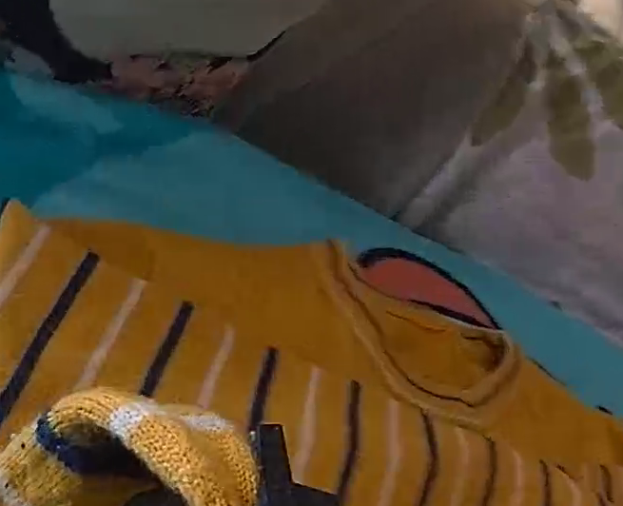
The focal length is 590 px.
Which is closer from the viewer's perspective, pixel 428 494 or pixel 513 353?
pixel 428 494

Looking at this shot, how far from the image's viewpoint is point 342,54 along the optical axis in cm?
35.1

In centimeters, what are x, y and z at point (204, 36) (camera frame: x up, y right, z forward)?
(10.1, -4.7, 25.5)

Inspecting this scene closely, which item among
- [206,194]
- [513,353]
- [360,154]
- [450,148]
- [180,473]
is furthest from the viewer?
[360,154]

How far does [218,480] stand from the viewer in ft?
0.309

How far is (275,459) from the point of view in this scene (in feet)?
0.344

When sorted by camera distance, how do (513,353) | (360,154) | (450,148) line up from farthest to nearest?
(360,154)
(450,148)
(513,353)

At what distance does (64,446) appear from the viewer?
104 millimetres

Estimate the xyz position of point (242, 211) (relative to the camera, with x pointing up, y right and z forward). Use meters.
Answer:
(0.022, -0.036, 0.303)

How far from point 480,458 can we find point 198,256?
154mm

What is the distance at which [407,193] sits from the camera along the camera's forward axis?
403mm

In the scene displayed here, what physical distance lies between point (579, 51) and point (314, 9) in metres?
0.147

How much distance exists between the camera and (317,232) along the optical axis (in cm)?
32.7

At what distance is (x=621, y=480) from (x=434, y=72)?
0.918 feet

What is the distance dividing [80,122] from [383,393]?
19.7 cm

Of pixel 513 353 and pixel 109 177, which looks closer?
pixel 109 177

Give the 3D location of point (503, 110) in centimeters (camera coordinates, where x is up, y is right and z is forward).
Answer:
(8.4, 11.5, 32.6)

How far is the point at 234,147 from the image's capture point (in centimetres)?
32.7

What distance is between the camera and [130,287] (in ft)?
0.701

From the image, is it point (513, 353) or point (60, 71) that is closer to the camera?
point (60, 71)

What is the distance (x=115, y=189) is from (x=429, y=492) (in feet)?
0.634

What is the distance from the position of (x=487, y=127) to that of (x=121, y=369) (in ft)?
0.836

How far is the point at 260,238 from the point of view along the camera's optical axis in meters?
0.298
